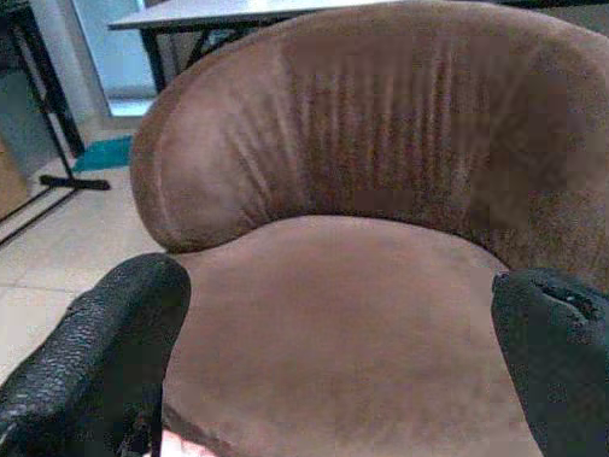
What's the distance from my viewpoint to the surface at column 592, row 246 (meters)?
The camera is separated from the surface at column 592, row 246 by 0.609 m.
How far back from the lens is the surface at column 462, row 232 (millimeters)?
Seen from the camera, the surface at column 462, row 232 lies at a depth of 876 mm.
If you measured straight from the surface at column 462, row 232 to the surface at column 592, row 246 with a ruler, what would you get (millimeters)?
The distance separating the surface at column 462, row 232 and the surface at column 592, row 246 is roughly 279 mm.
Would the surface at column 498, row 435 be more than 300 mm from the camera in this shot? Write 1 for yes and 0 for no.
1
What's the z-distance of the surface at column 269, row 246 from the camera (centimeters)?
The surface at column 269, row 246 sits 89.1 cm from the camera.
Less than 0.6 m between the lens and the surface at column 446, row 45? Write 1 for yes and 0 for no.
0
